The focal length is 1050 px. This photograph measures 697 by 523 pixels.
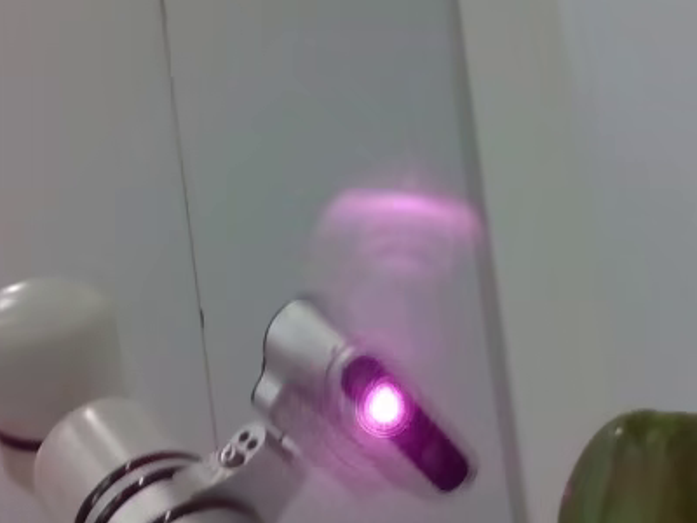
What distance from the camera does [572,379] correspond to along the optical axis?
1.080 metres

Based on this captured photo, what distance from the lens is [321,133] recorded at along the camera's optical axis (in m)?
1.434

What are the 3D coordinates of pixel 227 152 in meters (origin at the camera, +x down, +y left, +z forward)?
(-0.147, 0.163, 1.435)

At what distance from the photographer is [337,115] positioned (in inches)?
56.51

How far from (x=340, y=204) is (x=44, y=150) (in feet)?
1.309

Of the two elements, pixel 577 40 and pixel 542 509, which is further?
pixel 542 509

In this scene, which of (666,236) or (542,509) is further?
(542,509)

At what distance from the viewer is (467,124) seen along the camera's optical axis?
141.1 cm

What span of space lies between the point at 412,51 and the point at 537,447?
1.841 ft

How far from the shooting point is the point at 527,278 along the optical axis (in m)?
1.195

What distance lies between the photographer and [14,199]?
143.4cm

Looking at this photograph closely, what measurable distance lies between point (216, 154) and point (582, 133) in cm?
61.0

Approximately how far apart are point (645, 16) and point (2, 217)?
93.2cm

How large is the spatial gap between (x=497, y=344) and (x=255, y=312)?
32.6 centimetres

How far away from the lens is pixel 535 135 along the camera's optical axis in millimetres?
1106

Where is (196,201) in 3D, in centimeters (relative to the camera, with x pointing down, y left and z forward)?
(-8.1, 20.4, 143.1)

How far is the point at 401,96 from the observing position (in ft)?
4.705

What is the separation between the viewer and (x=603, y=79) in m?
0.907

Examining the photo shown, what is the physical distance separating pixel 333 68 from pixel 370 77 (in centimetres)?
5.1

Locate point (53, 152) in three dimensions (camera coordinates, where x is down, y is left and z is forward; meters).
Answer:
(-0.145, 0.392, 1.438)
